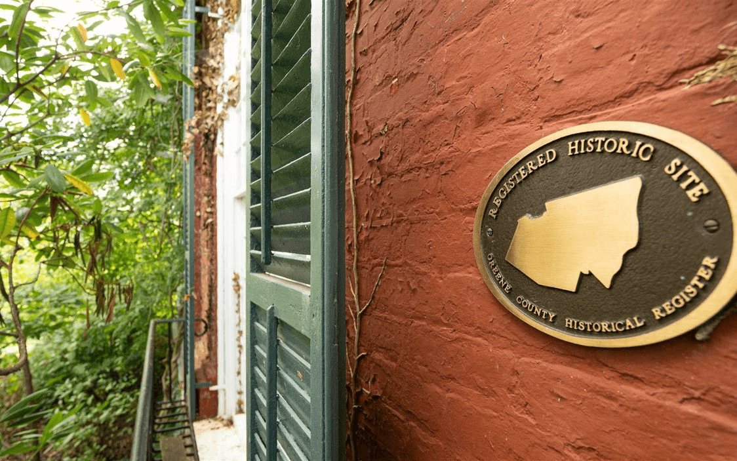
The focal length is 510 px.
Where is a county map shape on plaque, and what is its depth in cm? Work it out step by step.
Position in the image: (579, 235)
Endpoints: (517, 267), (637, 204)
Apparent size = sqrt((637 - 517)**2 + (267 - 204)**2) = 136 px
True size ~ 12.0 cm
Distance from the camera = focal length * true size / apparent size = 510 * 12.0 / 136 = 45.0 cm
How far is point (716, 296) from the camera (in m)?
0.397
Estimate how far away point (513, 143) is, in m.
0.501
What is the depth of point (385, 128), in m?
0.638
